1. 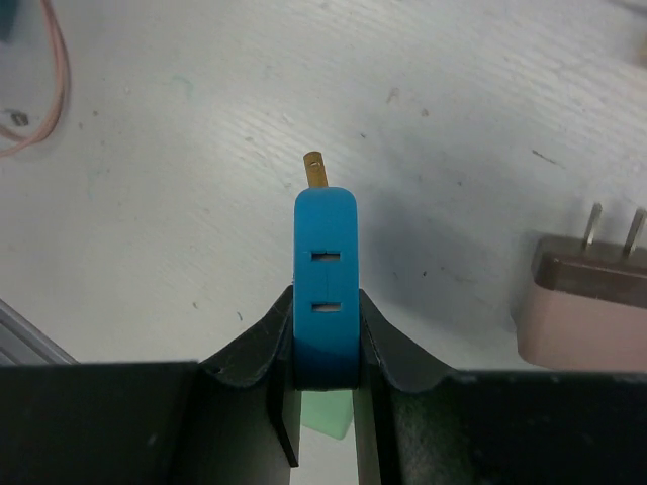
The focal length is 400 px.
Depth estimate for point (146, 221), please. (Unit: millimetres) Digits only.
230
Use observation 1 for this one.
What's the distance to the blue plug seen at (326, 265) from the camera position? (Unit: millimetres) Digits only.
102
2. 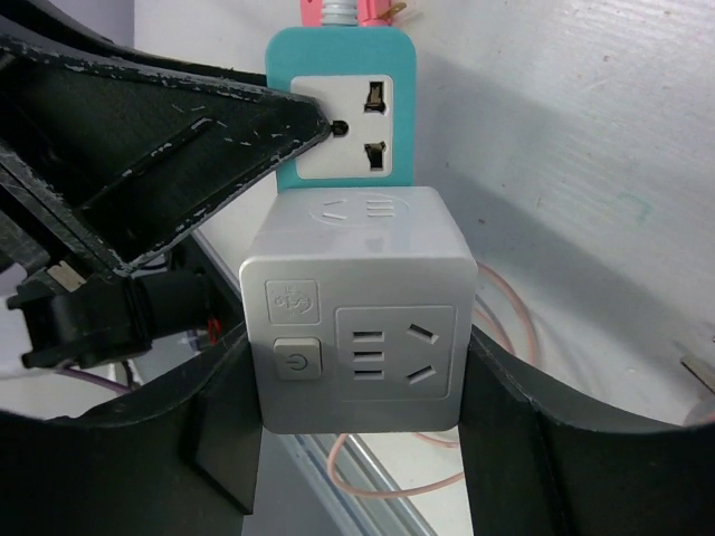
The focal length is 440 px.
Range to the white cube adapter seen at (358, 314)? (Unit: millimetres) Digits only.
108
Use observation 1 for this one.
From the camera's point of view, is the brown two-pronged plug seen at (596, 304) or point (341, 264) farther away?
brown two-pronged plug seen at (596, 304)
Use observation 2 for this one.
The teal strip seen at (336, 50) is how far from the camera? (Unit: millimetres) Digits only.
136
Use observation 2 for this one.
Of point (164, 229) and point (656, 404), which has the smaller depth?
point (164, 229)
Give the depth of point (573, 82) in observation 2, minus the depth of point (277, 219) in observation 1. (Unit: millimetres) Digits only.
-30
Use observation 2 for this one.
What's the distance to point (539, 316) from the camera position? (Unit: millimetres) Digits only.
197
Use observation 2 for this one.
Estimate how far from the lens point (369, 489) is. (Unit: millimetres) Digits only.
314
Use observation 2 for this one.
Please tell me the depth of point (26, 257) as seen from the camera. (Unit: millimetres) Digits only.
129
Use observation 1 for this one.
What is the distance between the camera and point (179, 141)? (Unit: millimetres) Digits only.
206
